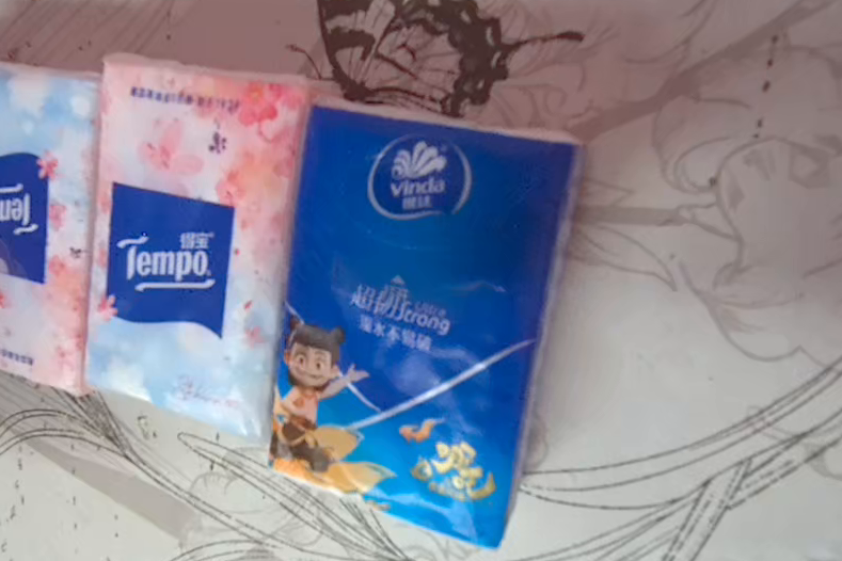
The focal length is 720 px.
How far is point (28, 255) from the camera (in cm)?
18.0
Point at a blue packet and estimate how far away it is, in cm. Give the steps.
Location: (437, 204)
Endpoints: (373, 503), (450, 121)
Size in pixels = √((450 − 373)² + (503 − 121)²) = 390 px
Physical size ≈ 7.2 cm
Distance from the camera = focal length × physical size ÷ size in pixels = 720 × 7.2 ÷ 390 = 13.3 cm
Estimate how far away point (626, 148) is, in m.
0.145
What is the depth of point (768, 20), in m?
0.132
